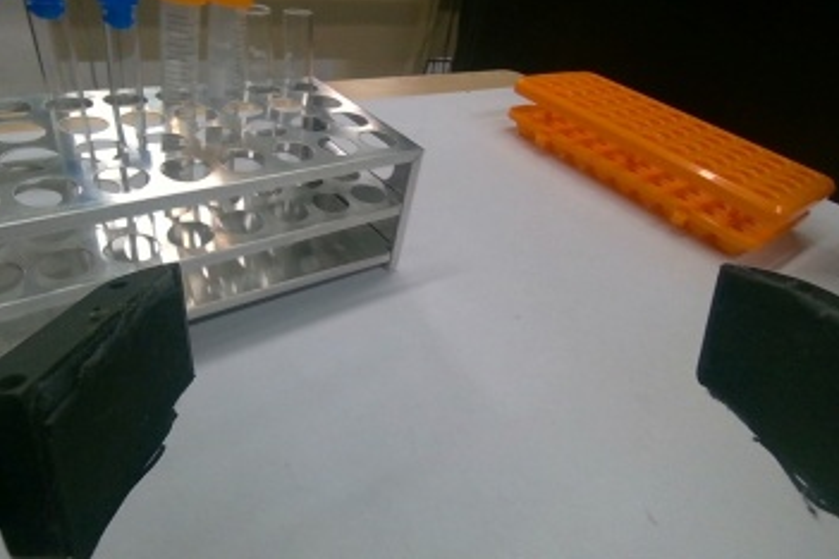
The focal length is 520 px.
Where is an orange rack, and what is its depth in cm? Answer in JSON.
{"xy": [725, 189], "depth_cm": 35.8}
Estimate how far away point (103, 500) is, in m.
0.066
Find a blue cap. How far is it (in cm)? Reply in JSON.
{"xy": [113, 10], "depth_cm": 21.2}
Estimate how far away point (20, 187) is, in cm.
17.2
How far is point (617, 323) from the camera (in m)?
0.293
